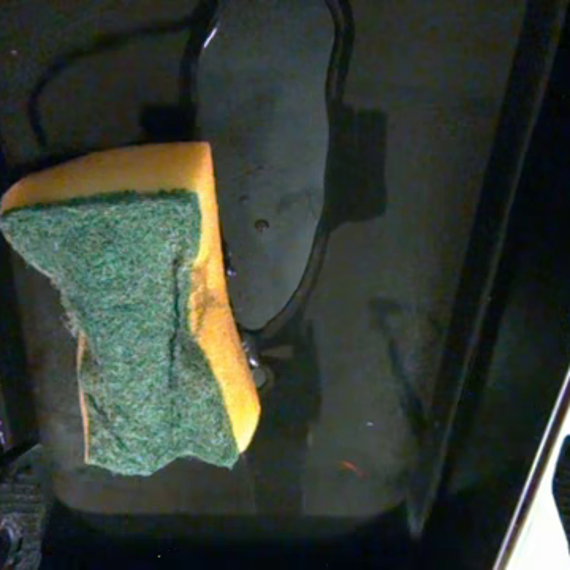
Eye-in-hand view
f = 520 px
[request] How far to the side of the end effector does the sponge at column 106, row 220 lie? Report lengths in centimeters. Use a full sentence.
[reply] The arm's lateral step to align the jaws with the sponge at column 106, row 220 is 4.8 cm left.
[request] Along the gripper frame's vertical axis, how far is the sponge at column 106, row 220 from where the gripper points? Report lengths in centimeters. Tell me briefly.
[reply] Shift 3.1 cm up.
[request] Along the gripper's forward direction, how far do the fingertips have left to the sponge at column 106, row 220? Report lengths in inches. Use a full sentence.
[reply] Depth-wise, along the approach, the sponge at column 106, row 220 lies in front of the fingers by 1.9 in.
